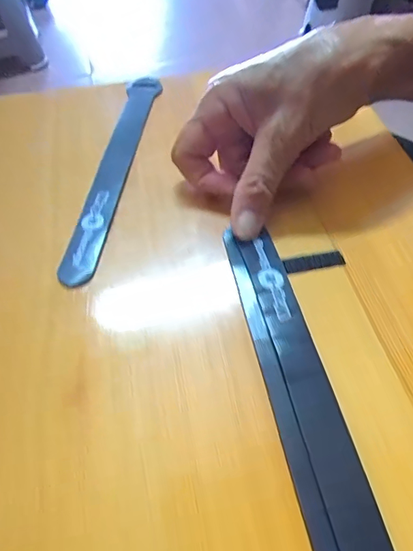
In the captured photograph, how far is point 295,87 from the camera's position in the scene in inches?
8.50

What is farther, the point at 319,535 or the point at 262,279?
the point at 262,279

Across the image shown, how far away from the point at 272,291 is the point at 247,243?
0.112ft

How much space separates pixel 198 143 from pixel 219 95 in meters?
0.027

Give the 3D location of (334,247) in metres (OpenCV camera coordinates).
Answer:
(0.069, -0.015, 0.233)

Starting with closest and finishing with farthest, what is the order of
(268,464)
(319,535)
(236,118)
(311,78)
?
(319,535) < (268,464) < (311,78) < (236,118)

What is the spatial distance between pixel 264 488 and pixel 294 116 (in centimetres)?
17.6

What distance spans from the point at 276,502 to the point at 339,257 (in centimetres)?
12.3

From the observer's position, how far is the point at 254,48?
89.31 inches

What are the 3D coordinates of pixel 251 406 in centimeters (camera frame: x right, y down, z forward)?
(2.1, 6.0, 19.7)

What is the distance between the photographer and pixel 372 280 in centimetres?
22.8

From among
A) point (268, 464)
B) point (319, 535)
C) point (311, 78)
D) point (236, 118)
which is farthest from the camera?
point (236, 118)

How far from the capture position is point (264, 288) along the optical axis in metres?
0.213

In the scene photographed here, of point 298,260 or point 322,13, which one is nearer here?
point 298,260

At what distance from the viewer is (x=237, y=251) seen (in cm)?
22.7

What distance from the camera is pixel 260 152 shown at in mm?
227

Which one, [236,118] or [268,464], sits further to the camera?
[236,118]

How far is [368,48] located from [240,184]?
0.090 metres

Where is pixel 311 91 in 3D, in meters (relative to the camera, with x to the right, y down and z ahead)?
(0.052, -0.092, 0.213)

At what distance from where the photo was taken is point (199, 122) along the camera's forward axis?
23.5 centimetres

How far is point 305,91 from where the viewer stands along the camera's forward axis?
213 millimetres

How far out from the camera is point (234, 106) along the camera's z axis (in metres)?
0.231

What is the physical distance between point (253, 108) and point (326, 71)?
0.040 meters
